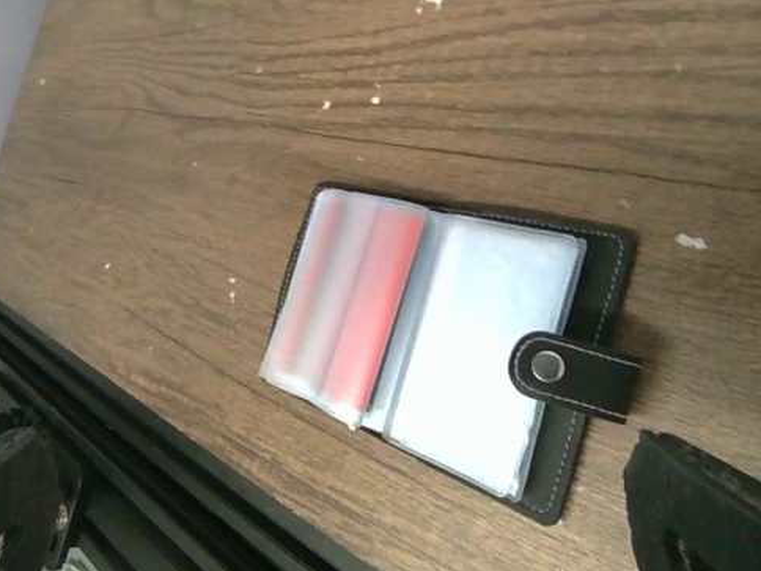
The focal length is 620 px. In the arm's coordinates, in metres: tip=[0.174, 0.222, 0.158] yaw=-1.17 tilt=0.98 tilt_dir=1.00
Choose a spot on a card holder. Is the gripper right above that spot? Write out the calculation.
Card holder: at (595, 381)
Where the gripper would land: (626, 460)
Error right in the picture: about 0.001 m
Error up in the picture: about 0.023 m
Picture right, in the arm's axes = (cos(yaw), sin(yaw)) = (cos(-1.17), sin(-1.17)) = (0.390, -0.921)
Picture up, in the arm's axes = (-sin(yaw), cos(yaw)) = (0.921, 0.390)
Move = error right * picture right + error up * picture up = 0.001 * (0.390, -0.921) + 0.023 * (0.921, 0.390) = (0.022, 0.008) m
New position = tip + move = (0.174, 0.222) + (0.022, 0.008) = (0.196, 0.230) m
Distance to move = sqrt(0.022^2 + 0.008^2) = 0.023 m
Lined up (within 0.02 m)? 0.023 >= 0.02, so no
